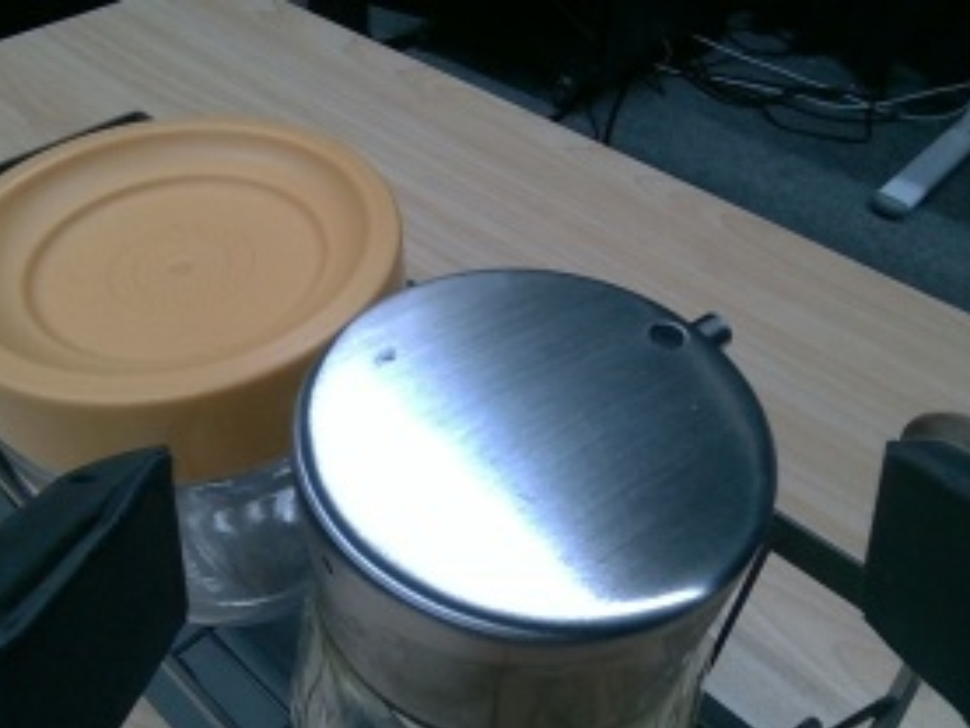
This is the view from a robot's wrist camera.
How far from the orange plastic lid at (155, 271) is the shiny steel lid at (537, 460)?
(A) 0.09 metres
(B) 0.15 metres
(C) 0.03 metres
(D) 0.05 metres
(A) 0.09 metres

Is the shiny steel lid at (537, 460) more than 0.02 metres in width?
(A) No
(B) Yes
(B) Yes

camera to the shiny steel lid at (537, 460) distance pls
(A) 0.16 metres
(B) 0.33 metres
(C) 0.08 metres
(C) 0.08 metres

